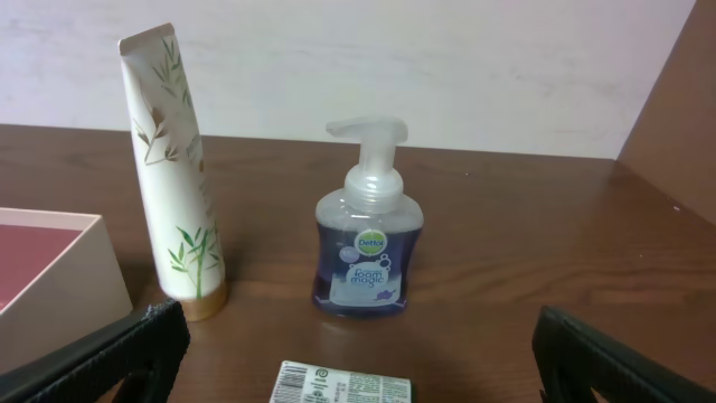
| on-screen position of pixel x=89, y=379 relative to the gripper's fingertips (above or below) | below |
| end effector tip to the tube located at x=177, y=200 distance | 18.3 centimeters |
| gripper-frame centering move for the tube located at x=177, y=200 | left: 11.6 centimeters and down: 2.7 centimeters |
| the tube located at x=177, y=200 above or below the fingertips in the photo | above |
